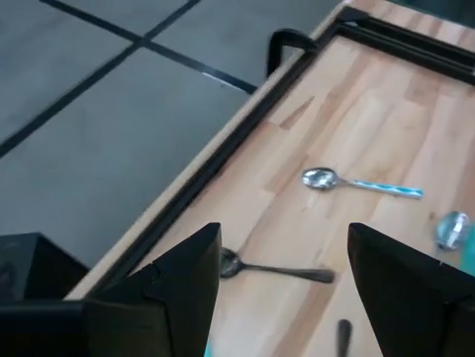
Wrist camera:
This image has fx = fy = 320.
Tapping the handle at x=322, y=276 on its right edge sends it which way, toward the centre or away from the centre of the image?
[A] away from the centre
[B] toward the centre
B
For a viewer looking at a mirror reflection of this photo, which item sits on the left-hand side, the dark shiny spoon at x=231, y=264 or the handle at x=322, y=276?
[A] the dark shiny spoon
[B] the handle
B
